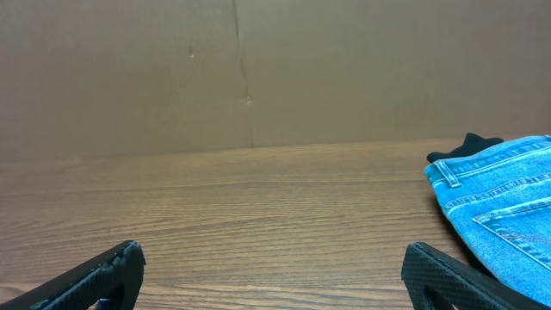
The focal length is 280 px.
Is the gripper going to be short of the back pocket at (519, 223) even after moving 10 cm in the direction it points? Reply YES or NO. YES.
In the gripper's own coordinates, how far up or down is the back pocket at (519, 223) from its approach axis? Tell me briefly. Go 12.1 cm down.
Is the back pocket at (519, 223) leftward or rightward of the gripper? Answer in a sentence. To center on the back pocket at (519, 223), the arm must translate right.
